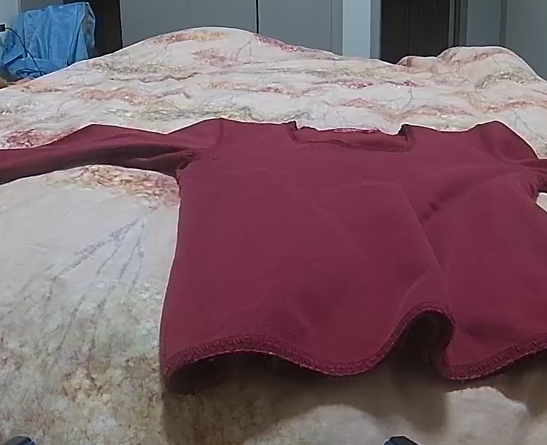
How do the spot at [185, 367] and the spot at [232, 85] compare, which is closer to the camera?
Answer: the spot at [185, 367]
i need the depth for the spot at [163, 125]
Answer: 73.2 cm
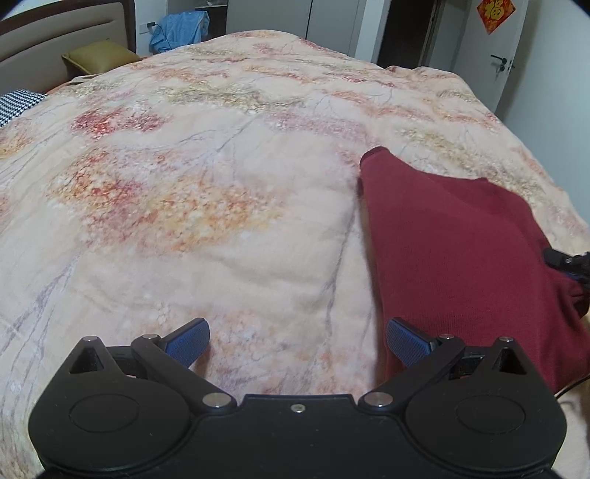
How do the spot at [427, 83] and the spot at [417, 38] compare, which is closer to the camera?
Answer: the spot at [427, 83]
i need the depth for the spot at [124, 113]
Answer: 37.8 cm
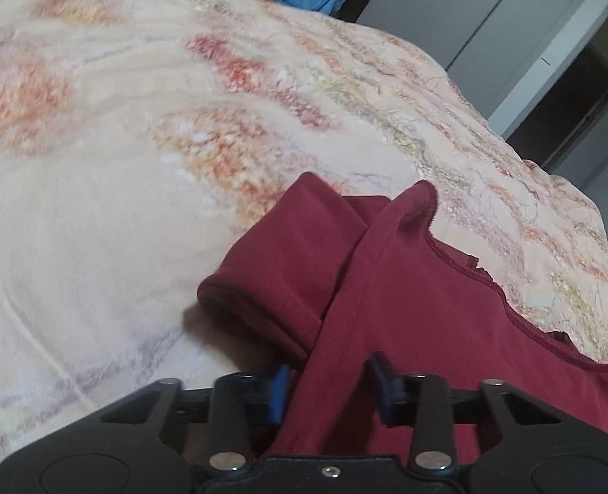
How do the spot at [313, 58] and the floral bedspread near [93, 187] compare, which is closer to the camera?
Answer: the floral bedspread near [93, 187]
i need the depth for the spot at [93, 64]
Answer: 26.0 cm
